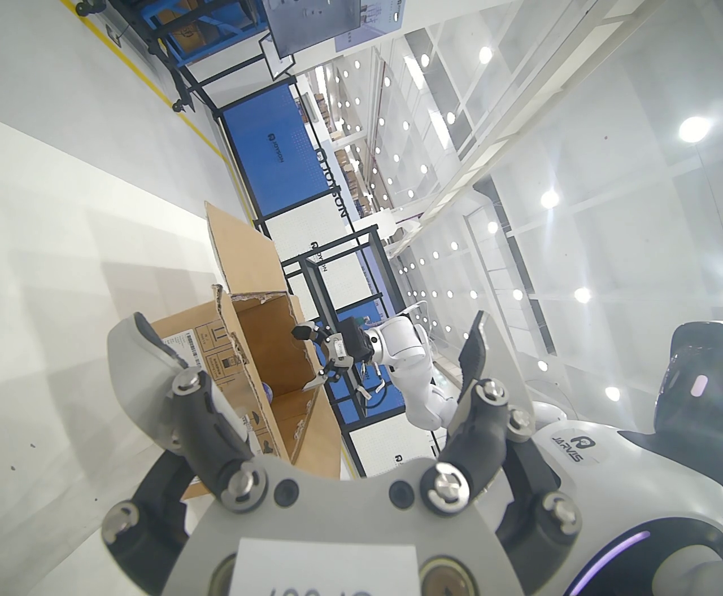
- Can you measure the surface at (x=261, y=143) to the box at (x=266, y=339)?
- 11.8 feet
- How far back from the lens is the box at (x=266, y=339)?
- 2.0 feet
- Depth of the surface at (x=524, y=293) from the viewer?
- 16.3 feet
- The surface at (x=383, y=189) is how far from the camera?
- 19.1 feet
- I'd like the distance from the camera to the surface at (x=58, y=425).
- 0.8 feet
